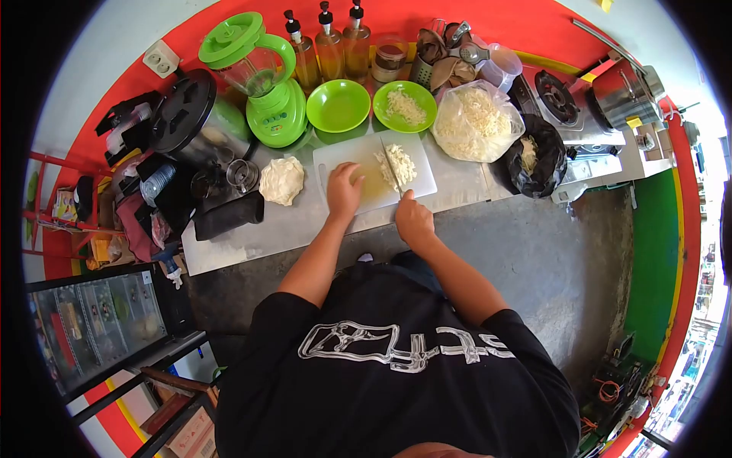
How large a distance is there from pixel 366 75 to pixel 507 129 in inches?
17.02

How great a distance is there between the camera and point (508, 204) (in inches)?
56.52

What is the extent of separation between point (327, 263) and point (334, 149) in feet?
1.065

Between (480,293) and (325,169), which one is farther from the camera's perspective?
(325,169)

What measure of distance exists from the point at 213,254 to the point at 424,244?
602 millimetres

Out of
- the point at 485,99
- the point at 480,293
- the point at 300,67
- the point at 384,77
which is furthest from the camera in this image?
the point at 384,77

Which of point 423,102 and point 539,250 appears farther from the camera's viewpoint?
point 539,250

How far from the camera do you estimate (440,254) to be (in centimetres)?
45.4

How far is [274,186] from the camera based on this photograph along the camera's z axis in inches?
21.30

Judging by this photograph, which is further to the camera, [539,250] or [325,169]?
[539,250]

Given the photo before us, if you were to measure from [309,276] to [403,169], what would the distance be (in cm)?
36.9

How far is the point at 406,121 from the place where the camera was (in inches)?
23.93

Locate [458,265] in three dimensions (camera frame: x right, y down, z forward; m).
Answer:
(0.149, 0.064, 0.430)

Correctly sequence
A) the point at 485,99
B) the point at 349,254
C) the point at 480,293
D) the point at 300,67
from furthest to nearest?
the point at 349,254 > the point at 485,99 > the point at 300,67 > the point at 480,293

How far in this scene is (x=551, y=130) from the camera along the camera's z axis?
51.9 centimetres

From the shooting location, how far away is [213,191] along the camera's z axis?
55.4 cm

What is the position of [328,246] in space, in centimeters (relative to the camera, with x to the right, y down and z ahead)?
(-10.6, 3.0, 47.2)

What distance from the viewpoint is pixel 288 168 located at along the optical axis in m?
0.556

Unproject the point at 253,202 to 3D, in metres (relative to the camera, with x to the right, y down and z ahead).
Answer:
(-0.355, -0.081, 0.582)

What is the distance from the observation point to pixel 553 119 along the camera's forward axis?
0.566 meters

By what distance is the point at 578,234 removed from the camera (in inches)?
58.12

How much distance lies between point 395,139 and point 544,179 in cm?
47.0

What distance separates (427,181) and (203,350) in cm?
179.9
